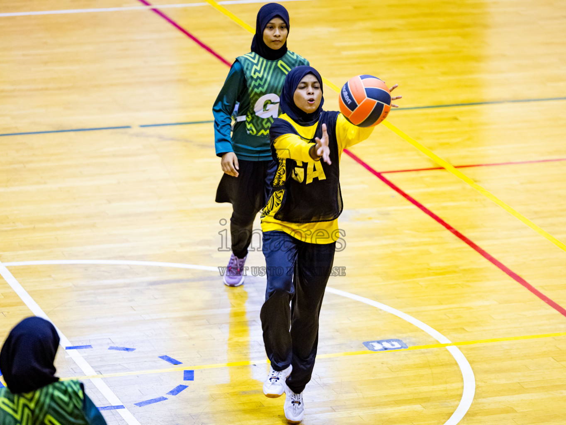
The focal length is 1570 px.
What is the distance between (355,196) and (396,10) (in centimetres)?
1235

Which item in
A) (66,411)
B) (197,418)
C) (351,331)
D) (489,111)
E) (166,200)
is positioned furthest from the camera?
(489,111)

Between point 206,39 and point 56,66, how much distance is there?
10.3 feet

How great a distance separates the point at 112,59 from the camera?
21.4m

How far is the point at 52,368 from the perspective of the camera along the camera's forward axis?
16.7ft

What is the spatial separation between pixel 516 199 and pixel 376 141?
2.92m

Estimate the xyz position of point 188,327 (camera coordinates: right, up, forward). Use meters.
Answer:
(-0.64, -0.78, 10.66)

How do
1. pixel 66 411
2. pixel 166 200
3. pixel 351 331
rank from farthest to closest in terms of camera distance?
1. pixel 166 200
2. pixel 351 331
3. pixel 66 411

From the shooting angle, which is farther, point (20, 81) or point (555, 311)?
point (20, 81)

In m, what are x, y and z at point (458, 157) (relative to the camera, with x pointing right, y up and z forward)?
(1.82, 0.56, 16.27)

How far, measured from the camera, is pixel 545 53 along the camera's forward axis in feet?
73.9

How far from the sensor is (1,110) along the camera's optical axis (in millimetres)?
18107

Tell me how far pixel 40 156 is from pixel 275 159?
8.09m

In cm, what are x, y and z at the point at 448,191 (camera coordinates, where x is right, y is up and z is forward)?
(155, 19, 1481)

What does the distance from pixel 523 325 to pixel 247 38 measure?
511 inches

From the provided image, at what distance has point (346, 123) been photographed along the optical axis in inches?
311

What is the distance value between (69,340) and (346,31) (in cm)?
1462

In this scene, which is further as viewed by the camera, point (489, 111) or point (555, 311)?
point (489, 111)

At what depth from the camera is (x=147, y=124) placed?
17.6m

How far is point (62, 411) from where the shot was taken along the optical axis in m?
5.15

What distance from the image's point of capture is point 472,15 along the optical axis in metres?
26.3

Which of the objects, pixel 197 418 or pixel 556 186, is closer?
pixel 197 418

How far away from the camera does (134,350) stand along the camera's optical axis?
32.9 feet
